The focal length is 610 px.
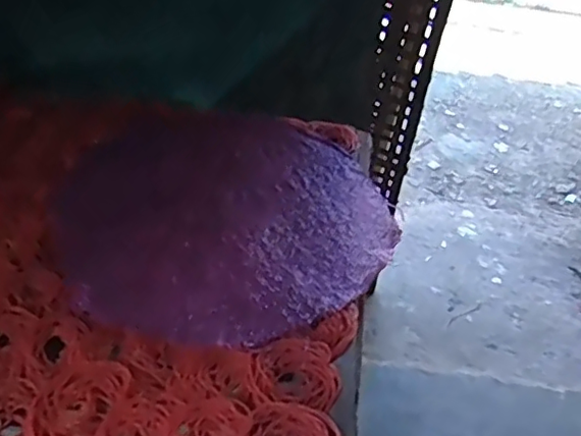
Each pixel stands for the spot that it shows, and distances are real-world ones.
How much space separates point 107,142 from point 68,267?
18.0cm

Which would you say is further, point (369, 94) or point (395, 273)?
point (395, 273)

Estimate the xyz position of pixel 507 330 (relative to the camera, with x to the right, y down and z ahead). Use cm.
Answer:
(60.1, 31.2, 169.4)

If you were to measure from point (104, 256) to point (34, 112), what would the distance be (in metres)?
0.260

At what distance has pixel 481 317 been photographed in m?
1.726

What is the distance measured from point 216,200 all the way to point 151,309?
0.485 feet

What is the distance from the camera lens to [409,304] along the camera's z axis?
174.1 cm

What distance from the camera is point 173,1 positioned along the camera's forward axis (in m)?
0.773

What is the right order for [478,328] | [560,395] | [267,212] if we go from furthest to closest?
[478,328] > [560,395] > [267,212]

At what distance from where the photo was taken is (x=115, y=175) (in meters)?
0.654

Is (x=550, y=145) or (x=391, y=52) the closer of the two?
(x=391, y=52)

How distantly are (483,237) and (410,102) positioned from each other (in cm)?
91.3

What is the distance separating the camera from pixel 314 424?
0.452 m

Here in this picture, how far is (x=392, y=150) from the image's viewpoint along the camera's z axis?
4.222ft

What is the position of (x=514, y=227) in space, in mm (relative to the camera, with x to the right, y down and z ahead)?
(740, 32, 2020)

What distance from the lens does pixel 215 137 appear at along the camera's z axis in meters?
0.716

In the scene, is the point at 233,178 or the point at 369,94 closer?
the point at 233,178

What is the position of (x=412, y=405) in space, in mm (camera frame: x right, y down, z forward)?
(304, 469, 1522)

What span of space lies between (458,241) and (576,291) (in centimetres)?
36.7

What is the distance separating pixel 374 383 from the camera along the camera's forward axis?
5.122 feet

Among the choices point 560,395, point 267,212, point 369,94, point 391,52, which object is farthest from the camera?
point 560,395

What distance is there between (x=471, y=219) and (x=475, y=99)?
0.687m

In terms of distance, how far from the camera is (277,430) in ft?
1.487
